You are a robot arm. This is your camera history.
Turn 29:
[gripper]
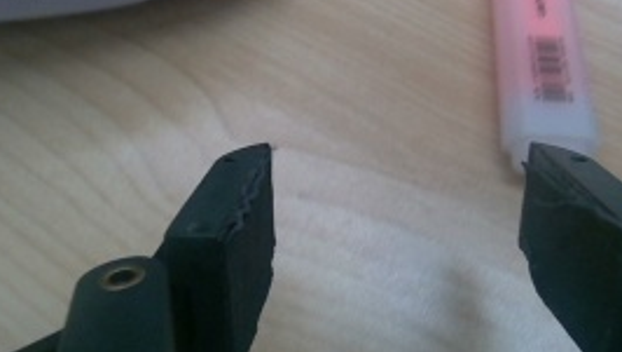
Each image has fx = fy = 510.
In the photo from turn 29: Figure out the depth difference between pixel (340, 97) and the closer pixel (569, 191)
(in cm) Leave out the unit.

7.8

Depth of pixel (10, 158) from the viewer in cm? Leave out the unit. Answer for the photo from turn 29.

15.5

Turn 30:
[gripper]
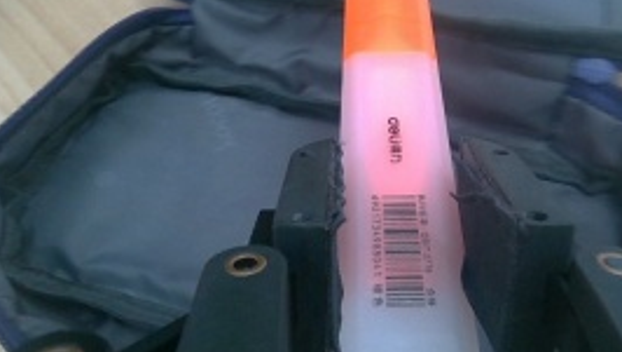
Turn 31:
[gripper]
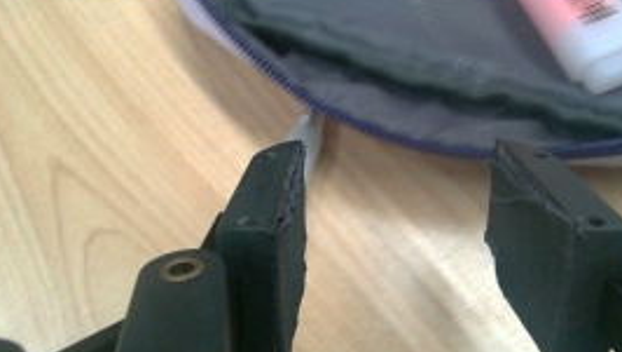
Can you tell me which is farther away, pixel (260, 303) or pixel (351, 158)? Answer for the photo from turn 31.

pixel (351, 158)

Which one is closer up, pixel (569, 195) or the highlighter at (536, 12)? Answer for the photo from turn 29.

pixel (569, 195)

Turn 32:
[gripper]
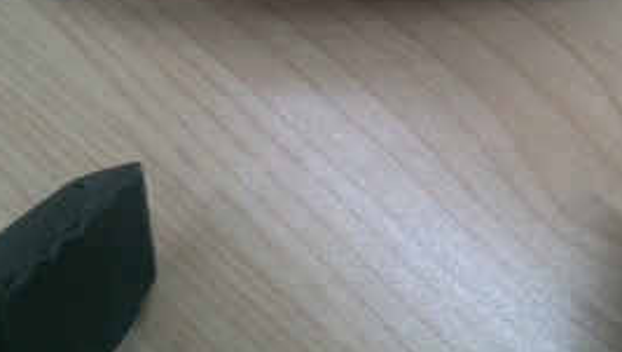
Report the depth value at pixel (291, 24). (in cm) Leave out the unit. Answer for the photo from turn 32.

12.2

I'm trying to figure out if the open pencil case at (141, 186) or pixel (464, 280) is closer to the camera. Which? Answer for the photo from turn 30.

pixel (464, 280)

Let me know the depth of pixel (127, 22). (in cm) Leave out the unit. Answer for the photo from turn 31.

19.5

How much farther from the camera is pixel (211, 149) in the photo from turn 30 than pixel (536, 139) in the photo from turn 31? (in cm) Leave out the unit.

5.7

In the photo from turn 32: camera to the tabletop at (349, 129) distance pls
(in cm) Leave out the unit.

10.9

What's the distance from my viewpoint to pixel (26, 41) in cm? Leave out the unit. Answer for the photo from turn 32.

12.6

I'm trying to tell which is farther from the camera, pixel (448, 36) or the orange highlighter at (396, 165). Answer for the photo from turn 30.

pixel (448, 36)

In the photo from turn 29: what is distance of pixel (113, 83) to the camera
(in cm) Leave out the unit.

16.4

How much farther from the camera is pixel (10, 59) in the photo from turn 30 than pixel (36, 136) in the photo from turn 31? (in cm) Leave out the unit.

6.1

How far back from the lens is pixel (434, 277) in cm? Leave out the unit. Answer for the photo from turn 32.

9.5

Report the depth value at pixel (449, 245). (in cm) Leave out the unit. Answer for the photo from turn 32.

9.7

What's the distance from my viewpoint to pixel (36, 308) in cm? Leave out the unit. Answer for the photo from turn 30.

16.1

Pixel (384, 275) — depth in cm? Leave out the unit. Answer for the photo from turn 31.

14.5

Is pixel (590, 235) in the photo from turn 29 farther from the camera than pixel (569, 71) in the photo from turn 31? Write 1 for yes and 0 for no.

0

